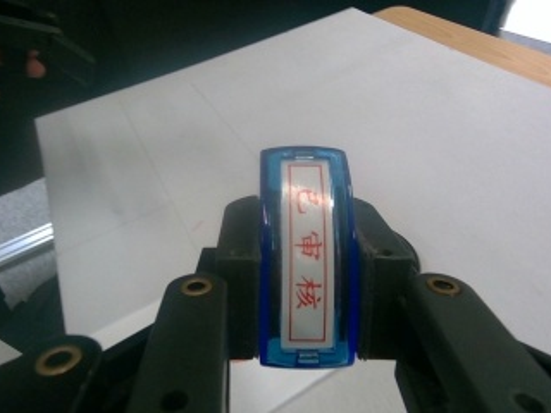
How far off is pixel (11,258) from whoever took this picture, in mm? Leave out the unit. 1250
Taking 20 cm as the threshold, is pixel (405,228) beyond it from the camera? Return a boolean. True
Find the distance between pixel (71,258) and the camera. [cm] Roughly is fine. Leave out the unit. 31
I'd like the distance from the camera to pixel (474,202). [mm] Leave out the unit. 301
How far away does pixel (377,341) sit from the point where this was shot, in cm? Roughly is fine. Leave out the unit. 8
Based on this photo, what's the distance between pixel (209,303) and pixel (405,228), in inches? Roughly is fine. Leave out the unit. 10
